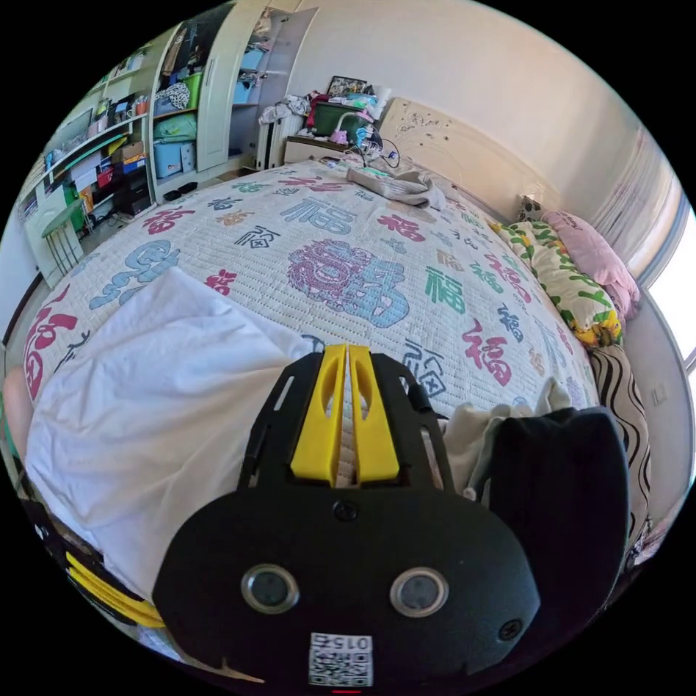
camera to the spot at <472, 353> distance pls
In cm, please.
31.8 centimetres
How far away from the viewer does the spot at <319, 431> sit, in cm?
7.0 centimetres
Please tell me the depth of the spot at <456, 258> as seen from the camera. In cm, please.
49.2 centimetres
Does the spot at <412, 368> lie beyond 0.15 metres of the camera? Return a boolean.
True
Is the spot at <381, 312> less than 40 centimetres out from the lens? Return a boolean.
True
